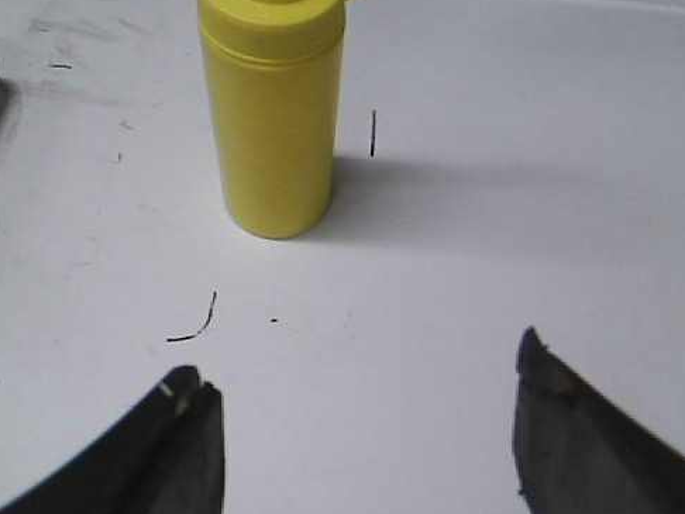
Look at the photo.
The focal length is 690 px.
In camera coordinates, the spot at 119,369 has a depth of 361mm.
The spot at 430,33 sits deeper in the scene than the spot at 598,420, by 404mm.
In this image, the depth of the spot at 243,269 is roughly 393mm.
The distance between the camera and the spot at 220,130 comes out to 331mm.
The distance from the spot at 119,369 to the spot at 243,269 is 83mm.
